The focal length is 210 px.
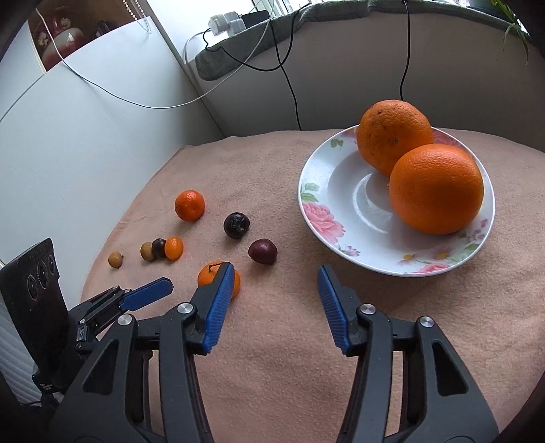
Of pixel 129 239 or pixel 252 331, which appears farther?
pixel 129 239

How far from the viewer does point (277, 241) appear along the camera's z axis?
193mm

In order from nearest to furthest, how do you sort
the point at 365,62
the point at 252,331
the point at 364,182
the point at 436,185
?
the point at 436,185 → the point at 252,331 → the point at 364,182 → the point at 365,62

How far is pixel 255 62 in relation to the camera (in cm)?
35.3

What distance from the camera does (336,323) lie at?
0.252 feet

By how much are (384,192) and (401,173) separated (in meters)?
0.058

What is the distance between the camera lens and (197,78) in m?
0.438

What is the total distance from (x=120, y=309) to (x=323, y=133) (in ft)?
1.074

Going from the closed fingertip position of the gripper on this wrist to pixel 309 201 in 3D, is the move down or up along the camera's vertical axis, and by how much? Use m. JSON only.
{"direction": "up", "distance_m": 0.048}

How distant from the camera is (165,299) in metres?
0.195

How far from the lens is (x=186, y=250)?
238 mm

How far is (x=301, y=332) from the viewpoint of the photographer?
130mm

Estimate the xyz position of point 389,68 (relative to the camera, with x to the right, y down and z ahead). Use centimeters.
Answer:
(20.3, -25.6, 25.8)

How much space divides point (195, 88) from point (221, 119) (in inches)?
4.74

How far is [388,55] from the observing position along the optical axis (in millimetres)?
239

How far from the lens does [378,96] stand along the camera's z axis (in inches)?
12.23

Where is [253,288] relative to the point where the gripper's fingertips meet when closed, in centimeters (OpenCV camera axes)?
(-1.8, 2.6, 4.2)

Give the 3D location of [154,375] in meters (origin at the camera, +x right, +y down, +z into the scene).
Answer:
(-0.118, 0.157, 0.135)

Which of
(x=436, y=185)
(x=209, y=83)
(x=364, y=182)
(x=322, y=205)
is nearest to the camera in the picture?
(x=436, y=185)

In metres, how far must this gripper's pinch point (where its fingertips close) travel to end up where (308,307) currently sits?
0.043

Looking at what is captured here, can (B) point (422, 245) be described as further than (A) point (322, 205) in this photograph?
No

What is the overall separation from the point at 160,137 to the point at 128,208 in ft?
0.597

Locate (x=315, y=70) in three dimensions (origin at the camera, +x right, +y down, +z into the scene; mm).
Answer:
(79, -273, 324)

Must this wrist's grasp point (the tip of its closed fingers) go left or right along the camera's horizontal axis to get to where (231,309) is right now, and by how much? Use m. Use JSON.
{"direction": "left", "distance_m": 0.038}

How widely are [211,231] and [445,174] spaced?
9.21 inches

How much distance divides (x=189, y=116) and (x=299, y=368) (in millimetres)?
567
